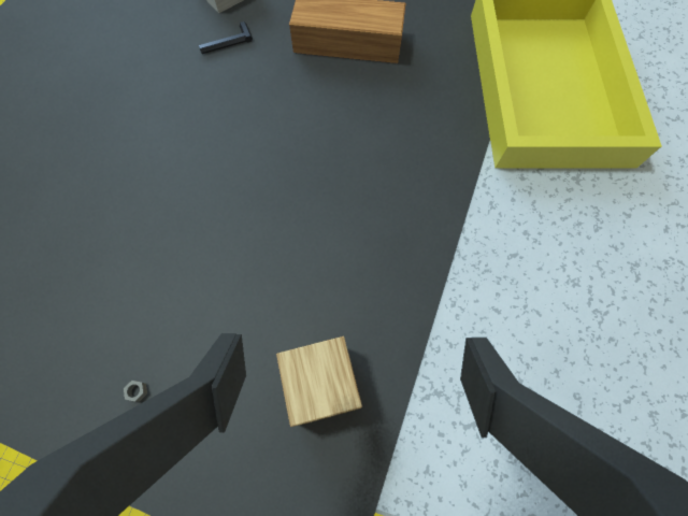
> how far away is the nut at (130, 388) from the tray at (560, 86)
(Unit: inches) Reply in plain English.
13.3in
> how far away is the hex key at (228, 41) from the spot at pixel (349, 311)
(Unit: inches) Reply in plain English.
8.9in
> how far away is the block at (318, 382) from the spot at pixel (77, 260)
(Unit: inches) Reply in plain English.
6.7in
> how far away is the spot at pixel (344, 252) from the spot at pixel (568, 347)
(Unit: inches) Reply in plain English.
5.4in
